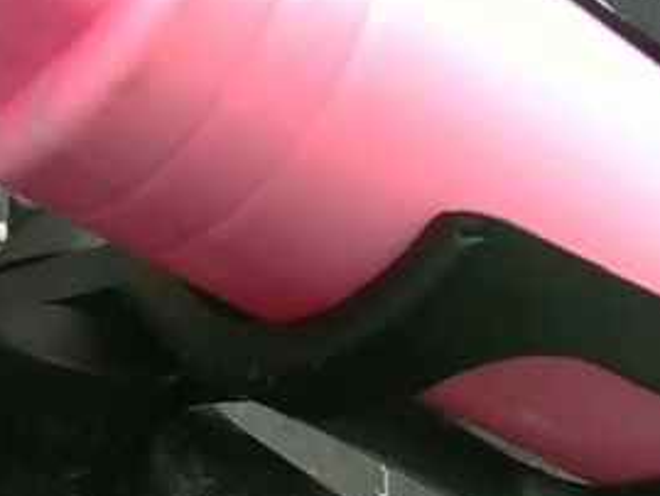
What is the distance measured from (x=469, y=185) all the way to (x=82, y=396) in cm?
4.6

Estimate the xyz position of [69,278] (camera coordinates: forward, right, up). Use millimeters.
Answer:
(111, -27, -3)

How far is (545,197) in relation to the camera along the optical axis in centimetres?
8.5

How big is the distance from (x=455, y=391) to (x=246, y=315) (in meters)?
0.019

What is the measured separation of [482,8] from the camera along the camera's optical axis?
0.266 ft

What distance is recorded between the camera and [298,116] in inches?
2.89

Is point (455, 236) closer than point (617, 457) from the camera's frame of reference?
Yes

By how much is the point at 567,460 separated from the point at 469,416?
1.2cm

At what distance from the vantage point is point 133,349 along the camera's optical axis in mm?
108

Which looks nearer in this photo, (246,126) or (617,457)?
(246,126)

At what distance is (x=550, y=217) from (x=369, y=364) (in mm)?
17

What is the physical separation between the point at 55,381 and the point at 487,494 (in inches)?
1.72

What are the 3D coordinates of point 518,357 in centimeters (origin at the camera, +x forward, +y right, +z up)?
(9.0, 1.4, -0.8)

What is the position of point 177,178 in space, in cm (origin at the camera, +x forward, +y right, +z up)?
(7.4, -1.0, 0.5)

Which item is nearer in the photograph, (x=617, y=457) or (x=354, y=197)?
(x=354, y=197)

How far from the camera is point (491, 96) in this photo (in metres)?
0.080

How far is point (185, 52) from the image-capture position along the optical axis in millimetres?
68

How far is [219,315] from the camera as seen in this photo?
0.095 meters

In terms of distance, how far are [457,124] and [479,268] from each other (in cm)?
1.1

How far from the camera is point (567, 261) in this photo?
0.087 meters

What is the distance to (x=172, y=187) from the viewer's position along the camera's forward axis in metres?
0.074
